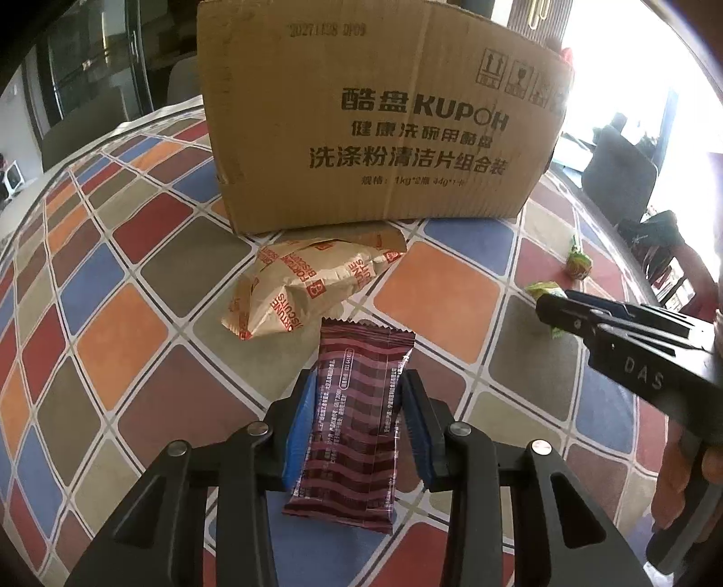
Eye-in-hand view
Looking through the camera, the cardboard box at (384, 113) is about 11.4 centimetres away.
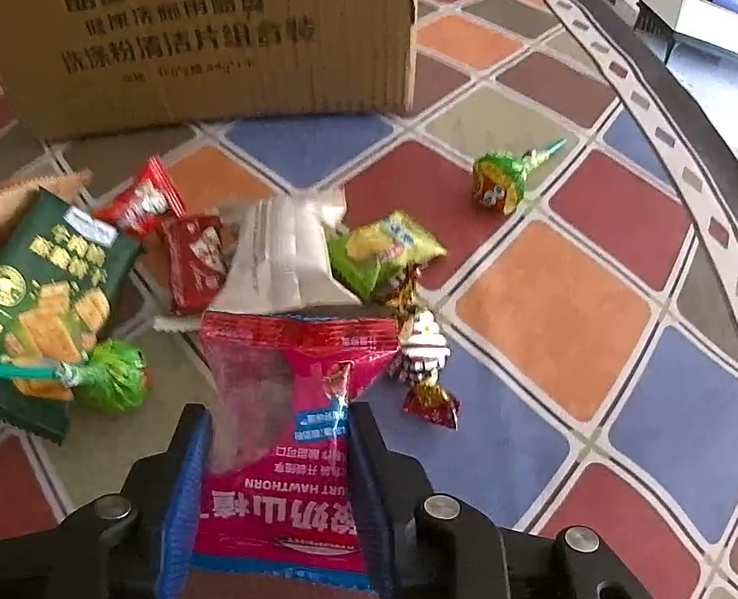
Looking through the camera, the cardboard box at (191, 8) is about 17.6 centimetres away.
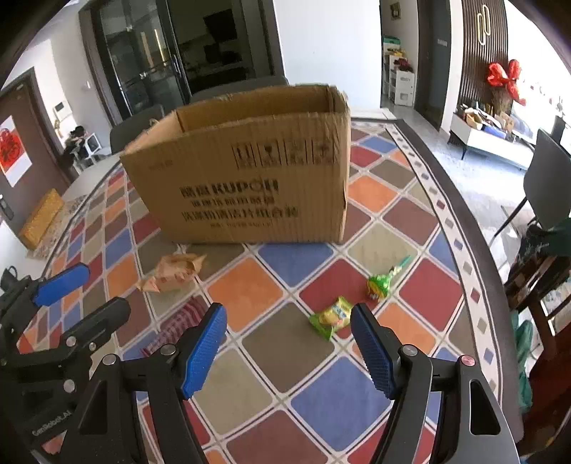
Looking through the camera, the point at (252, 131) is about 14.7 centimetres away.
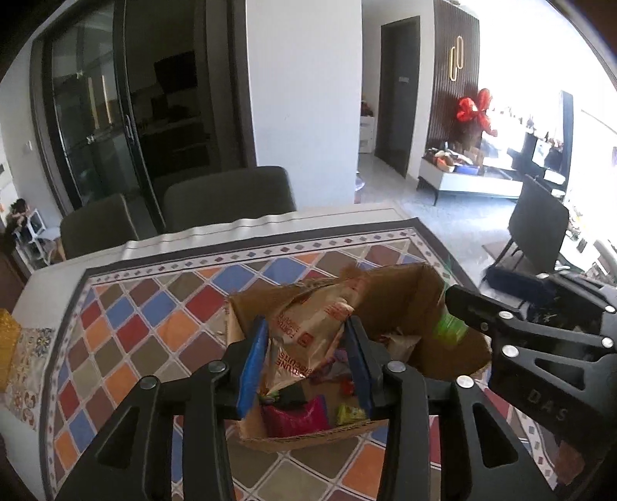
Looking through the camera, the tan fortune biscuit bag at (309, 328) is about 10.5 centimetres away.
